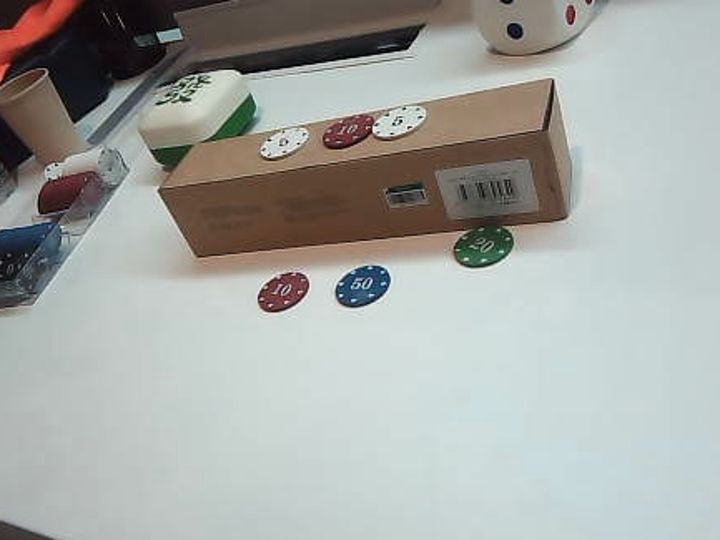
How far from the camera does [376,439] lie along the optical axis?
0.400 m

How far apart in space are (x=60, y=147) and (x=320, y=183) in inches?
18.23

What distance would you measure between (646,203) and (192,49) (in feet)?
2.294

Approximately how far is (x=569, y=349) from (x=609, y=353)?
20 millimetres

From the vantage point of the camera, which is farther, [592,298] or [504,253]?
[504,253]

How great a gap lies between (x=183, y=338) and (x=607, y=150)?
32.0cm

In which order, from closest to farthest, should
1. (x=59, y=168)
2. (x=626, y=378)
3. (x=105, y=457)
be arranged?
(x=626, y=378)
(x=105, y=457)
(x=59, y=168)

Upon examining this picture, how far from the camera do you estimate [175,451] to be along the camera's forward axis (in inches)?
17.49

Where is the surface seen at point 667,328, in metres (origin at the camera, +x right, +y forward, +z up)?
(0.156, 0.394, -0.030)

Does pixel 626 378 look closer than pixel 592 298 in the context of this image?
Yes

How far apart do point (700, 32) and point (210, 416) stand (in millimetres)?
468

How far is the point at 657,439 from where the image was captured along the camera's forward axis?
0.348m

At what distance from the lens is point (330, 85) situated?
0.770 m

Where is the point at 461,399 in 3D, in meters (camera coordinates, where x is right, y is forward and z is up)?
(0.053, 0.402, -0.069)

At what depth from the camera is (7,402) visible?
21.20 inches

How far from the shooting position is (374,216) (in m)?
0.525

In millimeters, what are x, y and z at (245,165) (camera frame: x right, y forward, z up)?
(-84, 549, 77)

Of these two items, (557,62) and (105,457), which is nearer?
(105,457)

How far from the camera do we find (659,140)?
516mm

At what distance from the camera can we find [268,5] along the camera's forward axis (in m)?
0.898

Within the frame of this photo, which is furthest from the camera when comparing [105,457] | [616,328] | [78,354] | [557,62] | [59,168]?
[59,168]

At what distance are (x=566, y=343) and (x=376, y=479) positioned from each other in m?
0.124

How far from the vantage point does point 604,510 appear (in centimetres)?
33.0
